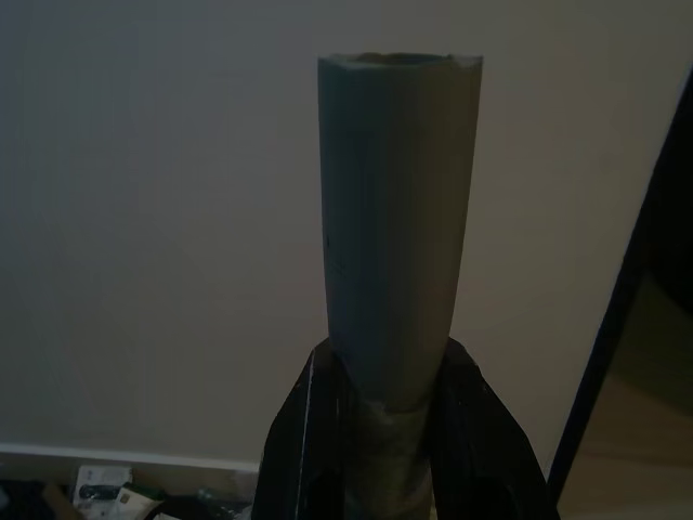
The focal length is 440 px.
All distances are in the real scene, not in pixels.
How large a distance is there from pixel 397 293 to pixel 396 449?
0.036m

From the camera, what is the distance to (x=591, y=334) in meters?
0.541

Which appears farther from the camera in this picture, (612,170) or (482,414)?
(612,170)

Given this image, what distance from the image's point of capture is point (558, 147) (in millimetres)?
449

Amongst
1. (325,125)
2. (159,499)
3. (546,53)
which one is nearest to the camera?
(325,125)

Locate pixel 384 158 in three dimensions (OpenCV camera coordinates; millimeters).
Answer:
(6, -14, 62)

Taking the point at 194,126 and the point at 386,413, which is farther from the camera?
the point at 194,126

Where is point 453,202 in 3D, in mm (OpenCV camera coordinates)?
(17, -9, 70)

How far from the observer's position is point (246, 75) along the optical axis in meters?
0.438

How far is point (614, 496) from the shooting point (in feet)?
2.529

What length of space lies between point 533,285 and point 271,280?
1.030 ft

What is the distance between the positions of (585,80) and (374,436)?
1.490 ft

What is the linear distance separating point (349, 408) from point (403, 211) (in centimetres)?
4.1

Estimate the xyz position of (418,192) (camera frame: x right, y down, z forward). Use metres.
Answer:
(0.011, -0.009, 0.064)

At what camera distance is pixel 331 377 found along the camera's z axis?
7.9cm

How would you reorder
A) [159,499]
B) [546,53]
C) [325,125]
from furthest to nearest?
[159,499]
[546,53]
[325,125]

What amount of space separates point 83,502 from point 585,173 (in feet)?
2.875

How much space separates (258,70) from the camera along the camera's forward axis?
17.13 inches

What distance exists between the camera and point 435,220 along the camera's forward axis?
67 millimetres

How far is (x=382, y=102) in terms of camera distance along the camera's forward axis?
0.059 m

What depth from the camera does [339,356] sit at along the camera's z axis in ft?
0.269

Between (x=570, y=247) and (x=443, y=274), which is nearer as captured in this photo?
(x=443, y=274)
